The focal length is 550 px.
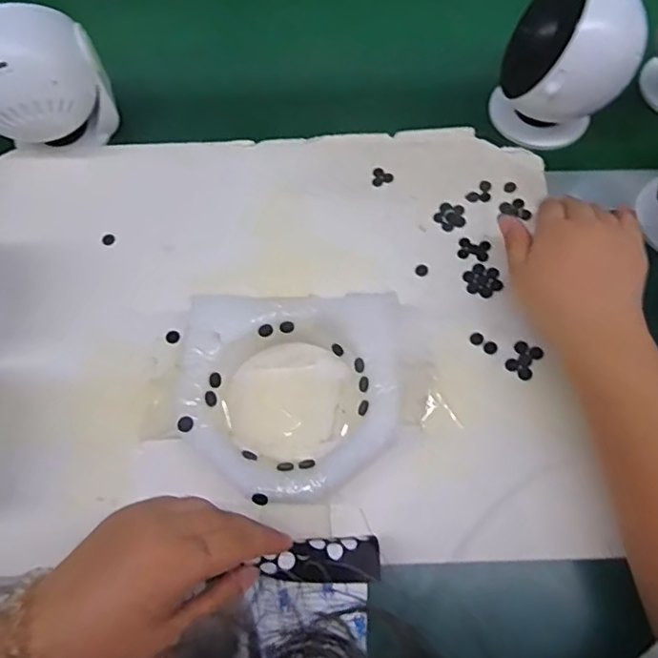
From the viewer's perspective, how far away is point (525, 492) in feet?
1.183

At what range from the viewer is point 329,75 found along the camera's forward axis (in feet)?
3.706

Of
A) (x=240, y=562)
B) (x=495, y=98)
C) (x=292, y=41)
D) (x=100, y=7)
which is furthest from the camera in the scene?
(x=292, y=41)

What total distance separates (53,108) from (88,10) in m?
0.639

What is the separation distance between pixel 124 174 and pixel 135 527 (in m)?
0.304

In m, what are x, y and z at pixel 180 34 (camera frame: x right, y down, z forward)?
(-0.274, -0.543, 1.008)

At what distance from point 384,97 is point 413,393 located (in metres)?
0.946

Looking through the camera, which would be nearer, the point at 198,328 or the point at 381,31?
the point at 198,328

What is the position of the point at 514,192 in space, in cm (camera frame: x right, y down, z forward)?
(15.5, -11.5, 45.7)

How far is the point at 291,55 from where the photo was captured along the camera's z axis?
109.2 cm

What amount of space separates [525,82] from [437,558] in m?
0.357

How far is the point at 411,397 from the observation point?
1.261 feet

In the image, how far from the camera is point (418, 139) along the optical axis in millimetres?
477

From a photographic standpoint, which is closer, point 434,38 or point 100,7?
point 100,7

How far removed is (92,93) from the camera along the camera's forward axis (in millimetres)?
453

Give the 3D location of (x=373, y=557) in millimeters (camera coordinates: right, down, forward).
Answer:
(27, 137, 328)

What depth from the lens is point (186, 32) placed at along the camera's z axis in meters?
1.009

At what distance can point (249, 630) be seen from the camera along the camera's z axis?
330mm

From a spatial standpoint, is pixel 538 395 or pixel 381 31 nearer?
pixel 538 395

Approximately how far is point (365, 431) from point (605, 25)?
1.107 ft

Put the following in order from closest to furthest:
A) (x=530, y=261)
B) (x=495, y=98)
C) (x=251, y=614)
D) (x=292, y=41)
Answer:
(x=251, y=614) → (x=530, y=261) → (x=495, y=98) → (x=292, y=41)

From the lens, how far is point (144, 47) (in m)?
1.002

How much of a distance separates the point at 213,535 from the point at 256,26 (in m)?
1.013
